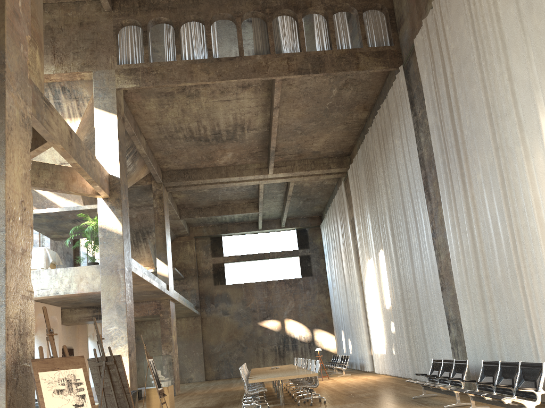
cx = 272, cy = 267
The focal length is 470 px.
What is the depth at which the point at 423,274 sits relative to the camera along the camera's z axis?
12.6 m

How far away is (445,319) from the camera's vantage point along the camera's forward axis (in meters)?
11.6

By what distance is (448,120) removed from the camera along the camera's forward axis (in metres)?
10.2

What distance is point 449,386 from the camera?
30.6 feet

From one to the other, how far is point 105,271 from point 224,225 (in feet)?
57.5

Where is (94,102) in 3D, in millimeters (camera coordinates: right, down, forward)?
(-4797, -4436, 12602)

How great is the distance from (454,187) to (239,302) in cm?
1965

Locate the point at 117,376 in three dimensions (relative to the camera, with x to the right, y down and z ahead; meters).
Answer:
(-2.23, 1.58, 6.71)

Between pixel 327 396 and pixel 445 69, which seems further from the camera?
pixel 327 396

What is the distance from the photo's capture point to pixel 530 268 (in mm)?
7792

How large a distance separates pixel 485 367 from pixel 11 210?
7.60m

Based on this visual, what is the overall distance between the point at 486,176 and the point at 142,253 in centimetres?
1992

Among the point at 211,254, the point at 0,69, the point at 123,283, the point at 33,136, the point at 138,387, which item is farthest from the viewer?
the point at 211,254

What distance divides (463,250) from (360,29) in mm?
7307

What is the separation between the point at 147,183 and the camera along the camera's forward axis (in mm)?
19859

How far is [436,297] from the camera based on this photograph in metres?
11.9

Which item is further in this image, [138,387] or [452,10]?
[138,387]

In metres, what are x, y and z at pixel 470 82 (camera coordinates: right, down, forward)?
(3.90, -3.65, 9.21)

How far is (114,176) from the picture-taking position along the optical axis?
12249 millimetres

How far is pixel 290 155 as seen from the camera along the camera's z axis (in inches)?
775

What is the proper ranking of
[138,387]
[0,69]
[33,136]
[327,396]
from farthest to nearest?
1. [138,387]
2. [327,396]
3. [33,136]
4. [0,69]

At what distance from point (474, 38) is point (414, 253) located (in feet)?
19.4

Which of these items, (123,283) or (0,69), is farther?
(123,283)
